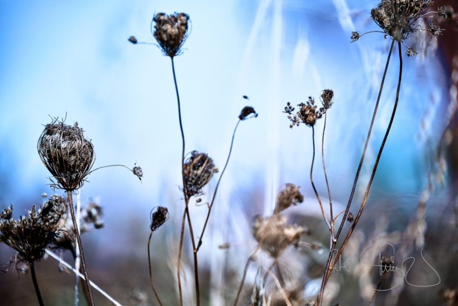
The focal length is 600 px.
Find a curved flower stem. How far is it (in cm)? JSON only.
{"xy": [377, 160], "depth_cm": 39.4}
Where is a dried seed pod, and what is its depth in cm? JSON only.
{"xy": [66, 154], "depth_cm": 39.6}
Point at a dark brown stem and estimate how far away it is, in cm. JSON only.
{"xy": [216, 188], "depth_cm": 39.4}
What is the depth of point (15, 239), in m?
0.410
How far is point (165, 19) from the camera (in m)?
0.392
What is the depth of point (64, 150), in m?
0.396
